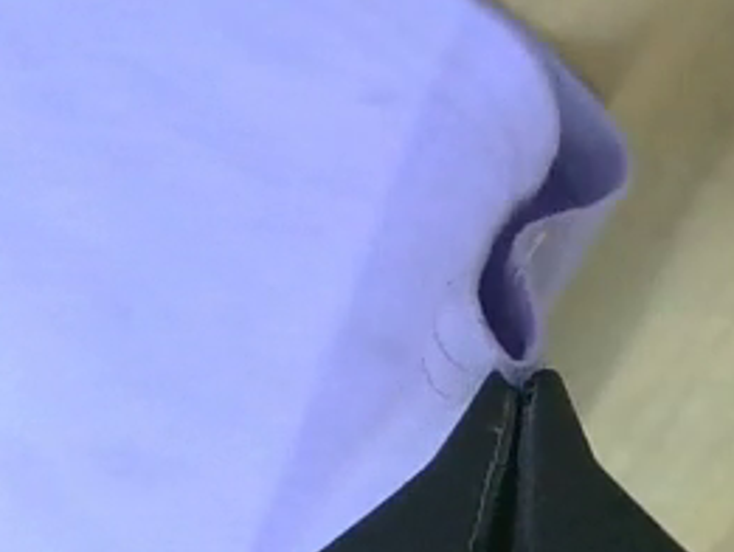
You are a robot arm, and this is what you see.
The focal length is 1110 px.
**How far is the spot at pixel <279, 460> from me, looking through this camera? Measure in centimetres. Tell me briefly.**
The distance between the lens and the spot at pixel <279, 460> is 26.8 cm.

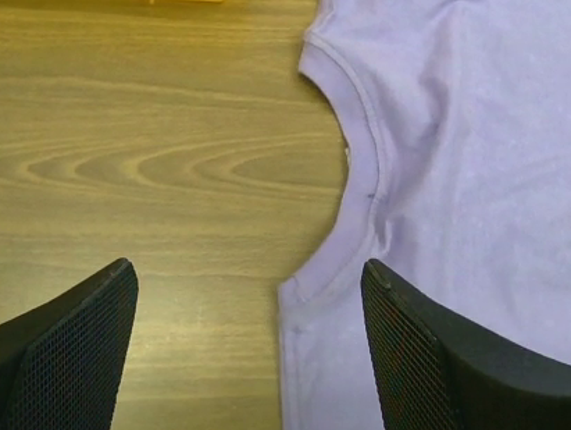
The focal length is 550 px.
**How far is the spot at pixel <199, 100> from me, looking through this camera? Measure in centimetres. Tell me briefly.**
The distance between the lens and the spot at pixel <199, 100> is 34.2 cm.

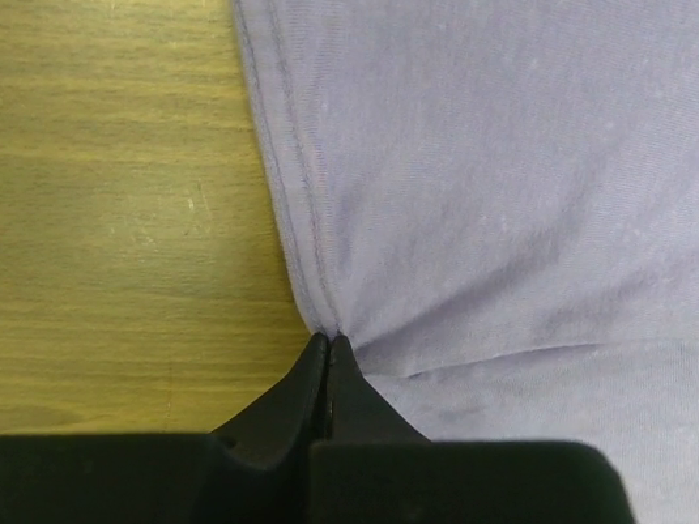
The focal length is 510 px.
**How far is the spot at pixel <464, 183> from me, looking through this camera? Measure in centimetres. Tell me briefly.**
The distance between the lens and the spot at pixel <464, 183> is 13.5 cm.

